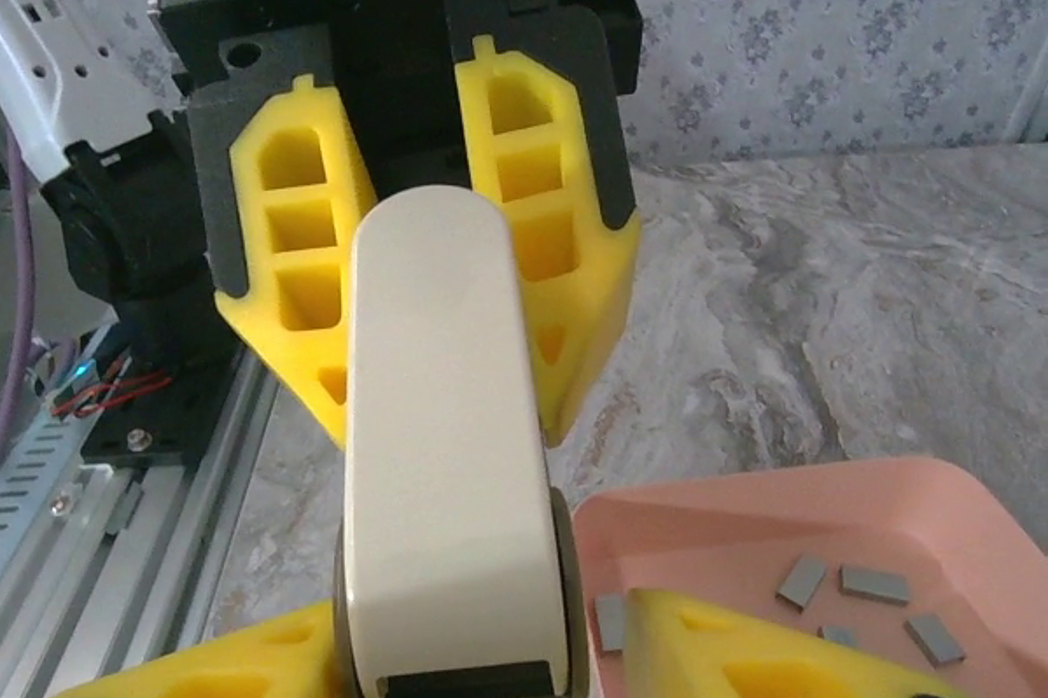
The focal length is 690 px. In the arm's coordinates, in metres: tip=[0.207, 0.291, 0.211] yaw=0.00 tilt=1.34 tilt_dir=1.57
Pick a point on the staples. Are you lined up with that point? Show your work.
Staples: pixel (875, 585)
Where the gripper would land if it went straight down: (498, 626)
Gap right in the image: about 0.166 m
Gap up in the image: about 0.121 m
Image right, in the arm's axes = (cos(yaw), sin(yaw)) = (cos(0.00), sin(0.00)) = (1.000, 0.000)
Image up, in the arm's axes = (-sin(yaw), cos(yaw)) = (0.000, 1.000)
Move = gap right * image right + gap up * image up = 0.166 * (1.000, 0.000) + 0.121 * (0.000, 1.000) = (0.166, 0.121) m
New position = tip + move = (0.207, 0.291) + (0.166, 0.121) = (0.373, 0.412) m
Length of the move = sqrt(0.166^2 + 0.121^2) = 0.205 m
Lined up (within 0.02 m)? 0.205 >= 0.02, so no
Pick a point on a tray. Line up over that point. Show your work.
Tray: pixel (838, 478)
Where the gripper would land if it went straight down: (498, 626)
Gap right in the image: about 0.154 m
Gap up in the image: about 0.156 m
Image right, in the arm's axes = (cos(yaw), sin(yaw)) = (cos(0.00), sin(0.00)) = (1.000, 0.000)
Image up, in the arm's axes = (-sin(yaw), cos(yaw)) = (0.000, 1.000)
Move = gap right * image right + gap up * image up = 0.154 * (1.000, 0.000) + 0.156 * (0.000, 1.000) = (0.154, 0.156) m
New position = tip + move = (0.207, 0.291) + (0.154, 0.156) = (0.361, 0.447) m
Length of the move = sqrt(0.154^2 + 0.156^2) = 0.219 m
Lined up to begin with (within 0.02 m)? 0.219 >= 0.02, so no
